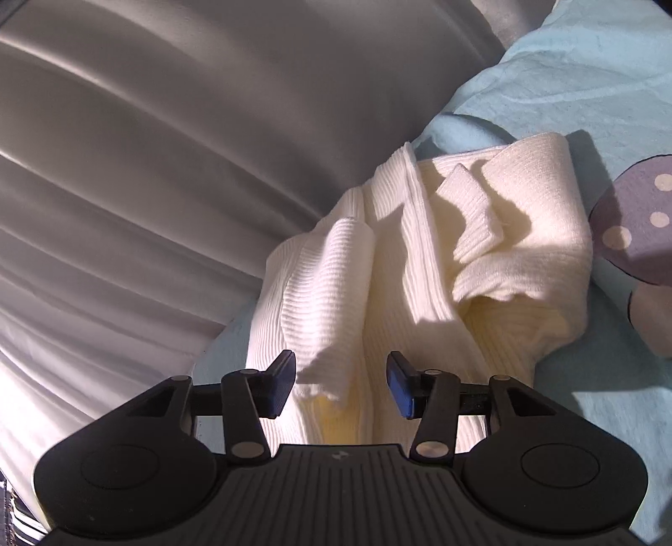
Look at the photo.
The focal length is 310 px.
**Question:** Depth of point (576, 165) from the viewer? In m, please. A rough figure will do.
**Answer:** 0.13

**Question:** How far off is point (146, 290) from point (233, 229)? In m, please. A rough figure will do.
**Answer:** 0.23

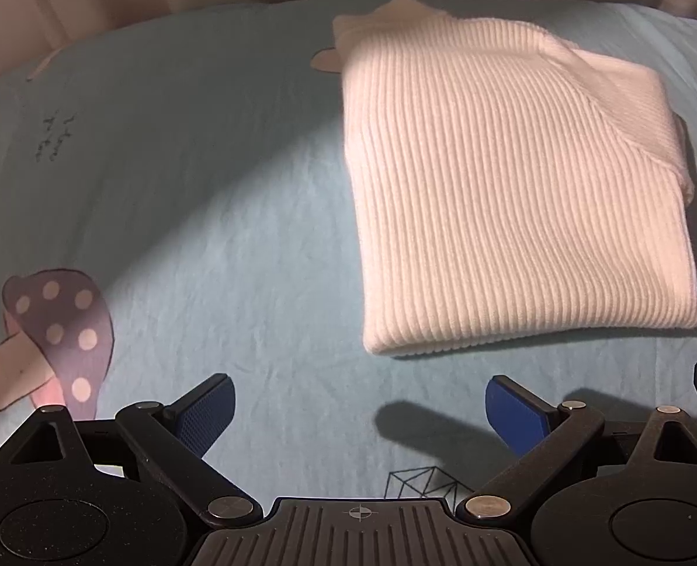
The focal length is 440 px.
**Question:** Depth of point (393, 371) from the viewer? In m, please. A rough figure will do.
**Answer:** 0.21

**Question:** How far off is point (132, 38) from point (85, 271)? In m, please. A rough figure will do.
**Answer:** 0.33

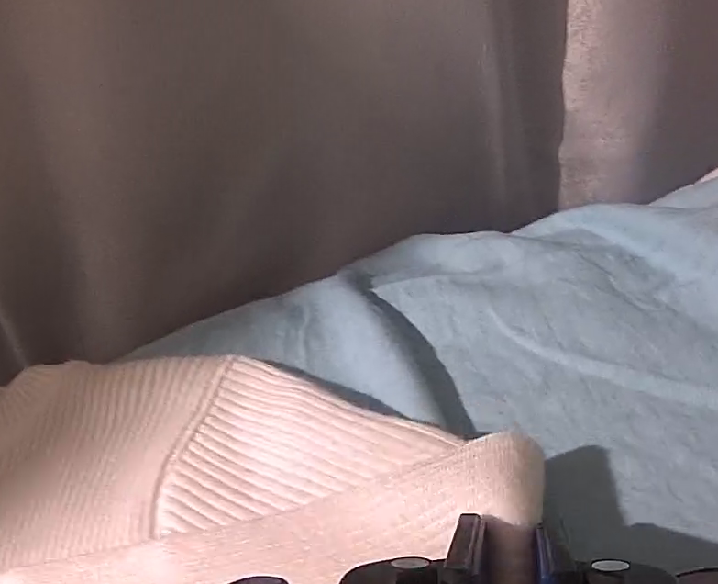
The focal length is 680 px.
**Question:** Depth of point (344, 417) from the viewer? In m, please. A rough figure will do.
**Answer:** 0.20

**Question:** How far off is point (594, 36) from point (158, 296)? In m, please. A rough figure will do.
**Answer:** 0.29

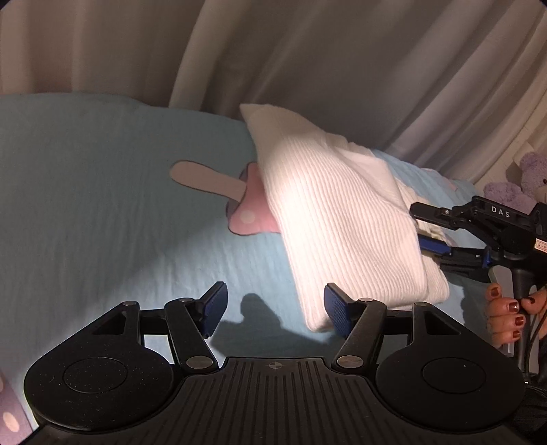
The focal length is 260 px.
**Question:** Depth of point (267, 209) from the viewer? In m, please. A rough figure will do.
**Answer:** 0.26

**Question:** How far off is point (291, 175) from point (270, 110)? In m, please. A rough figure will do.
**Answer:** 0.13

